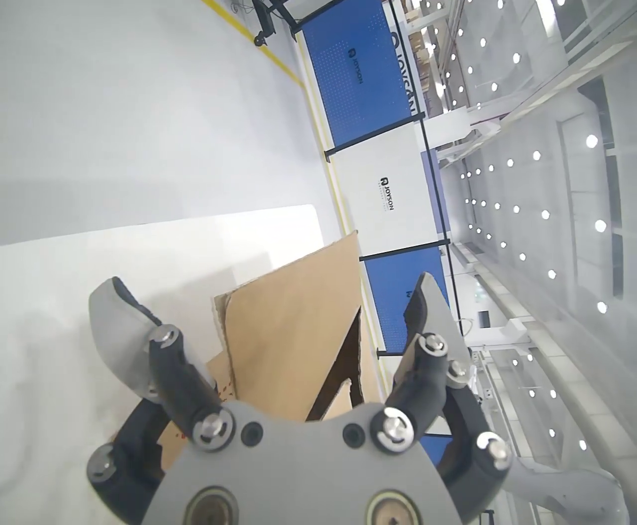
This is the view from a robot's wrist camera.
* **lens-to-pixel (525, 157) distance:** 4.88 m.
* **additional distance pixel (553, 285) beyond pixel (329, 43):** 2.47 m.
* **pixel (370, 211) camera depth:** 2.89 m.
